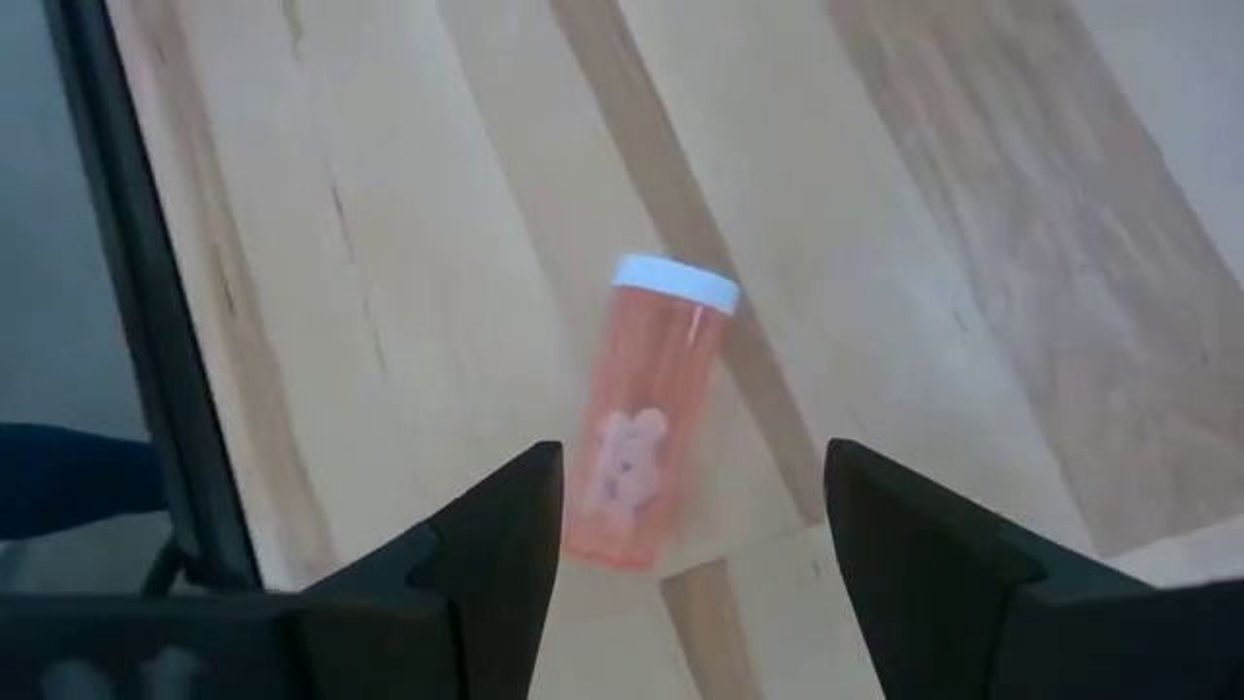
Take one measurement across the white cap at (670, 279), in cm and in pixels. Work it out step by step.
Real size ≈ 3.0 cm
Edges: (617, 266), (739, 297)
Size in the image = √((739 - 617)² + (297 - 266)²) = 126 px
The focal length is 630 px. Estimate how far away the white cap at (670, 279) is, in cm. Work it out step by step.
Depth = focal length × real size / size in the image = 630 × 3.0 / 126 = 15.0 cm
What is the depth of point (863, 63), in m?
0.146
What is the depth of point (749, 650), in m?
0.137
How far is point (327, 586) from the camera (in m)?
0.062
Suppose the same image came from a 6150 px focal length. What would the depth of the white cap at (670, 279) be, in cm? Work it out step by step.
Depth = focal length × real size / size in the image = 6150 × 3.0 / 126 = 146.4 cm
